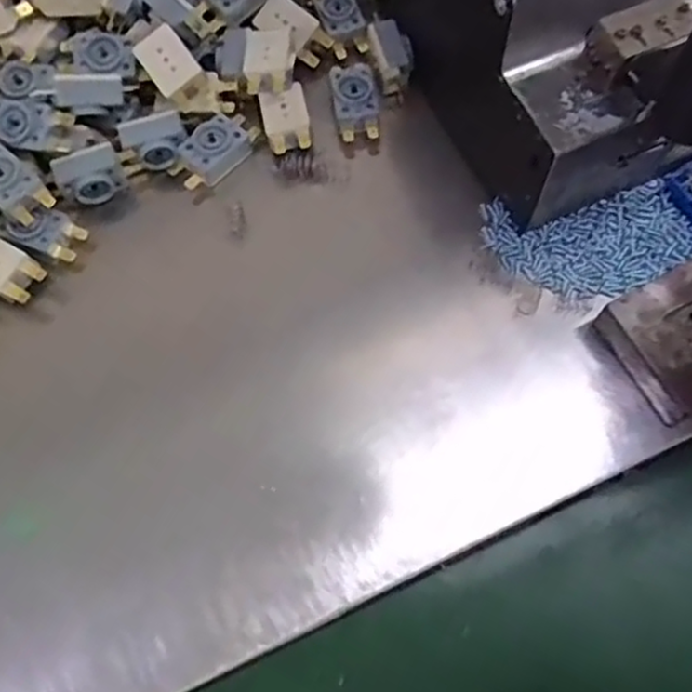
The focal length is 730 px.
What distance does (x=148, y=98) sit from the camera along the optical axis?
44.3 cm

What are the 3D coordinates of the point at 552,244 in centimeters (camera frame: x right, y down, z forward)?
(11.6, -5.9, 41.0)

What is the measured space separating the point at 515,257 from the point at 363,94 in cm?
13.6

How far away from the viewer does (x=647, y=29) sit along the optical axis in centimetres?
33.3

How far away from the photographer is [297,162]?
0.427m

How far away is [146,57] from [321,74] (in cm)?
12.0

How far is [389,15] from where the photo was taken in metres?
0.450

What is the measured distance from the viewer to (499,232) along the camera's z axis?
41.6 cm

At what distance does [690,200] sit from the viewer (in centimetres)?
41.2

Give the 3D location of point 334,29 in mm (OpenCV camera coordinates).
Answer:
(-8, -205, 455)

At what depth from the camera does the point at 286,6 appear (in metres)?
0.447

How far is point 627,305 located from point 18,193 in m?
0.330

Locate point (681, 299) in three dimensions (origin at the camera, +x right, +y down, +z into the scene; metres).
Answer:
(0.170, -0.025, 0.373)

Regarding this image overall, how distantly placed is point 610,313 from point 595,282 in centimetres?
3.5

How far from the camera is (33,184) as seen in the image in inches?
15.59

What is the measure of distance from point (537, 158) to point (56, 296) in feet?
0.926

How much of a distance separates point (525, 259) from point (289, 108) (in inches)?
6.45

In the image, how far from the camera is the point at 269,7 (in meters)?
0.448
